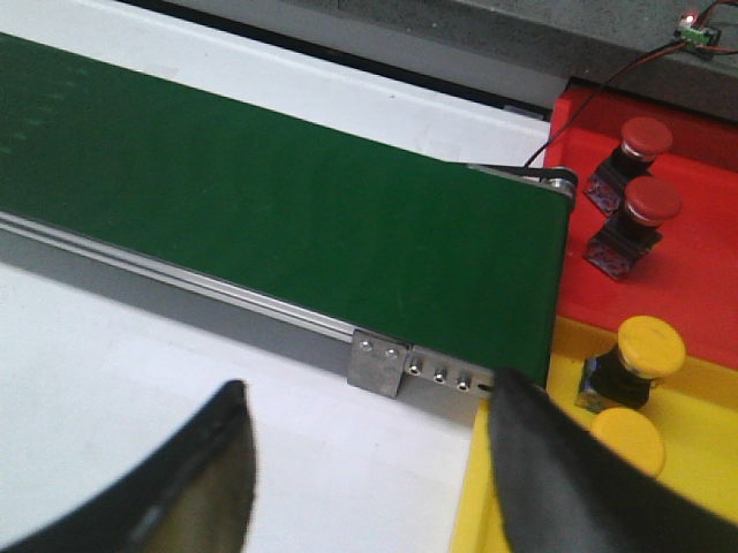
From where the picture was taken, the spot at (221, 464) is about 89 mm away.
The Euclidean distance from the spot at (272, 138) to the spot at (221, 464) measures 341 mm.
The depth of the spot at (123, 468) is 337 mm.
The spot at (592, 186) appears at a camera distance of 486 mm.
The camera is separated from the spot at (661, 32) by 483 mm.
In this image, the depth of the spot at (272, 138) is roughly 405 mm.
